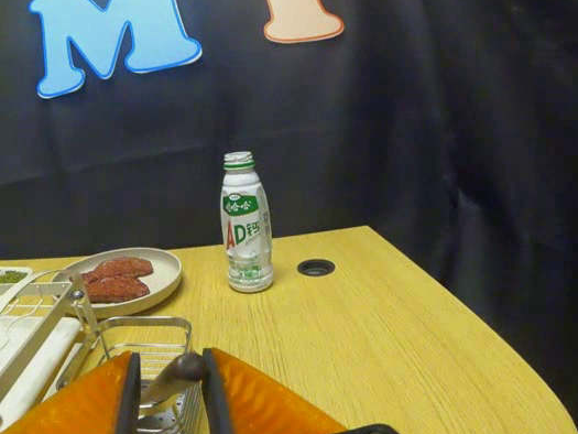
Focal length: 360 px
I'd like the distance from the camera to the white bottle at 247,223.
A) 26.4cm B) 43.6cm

B) 43.6cm

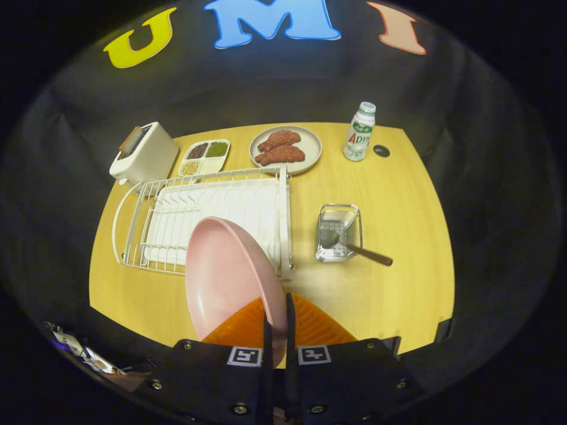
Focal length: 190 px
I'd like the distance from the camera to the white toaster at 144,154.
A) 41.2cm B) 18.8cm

A) 41.2cm

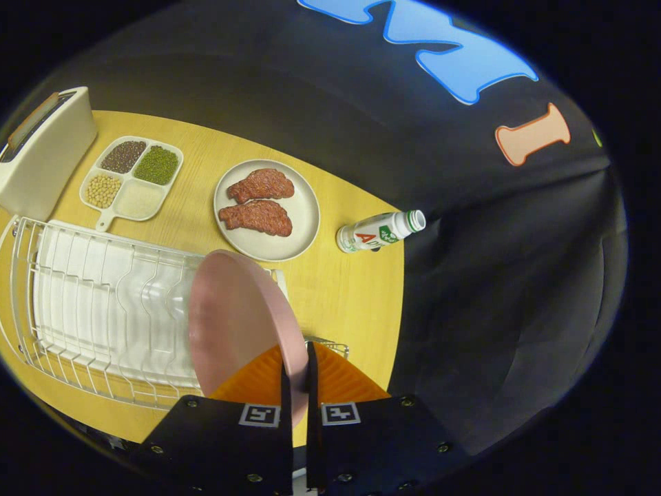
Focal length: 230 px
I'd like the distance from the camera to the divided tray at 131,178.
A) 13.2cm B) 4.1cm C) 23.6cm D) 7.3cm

C) 23.6cm

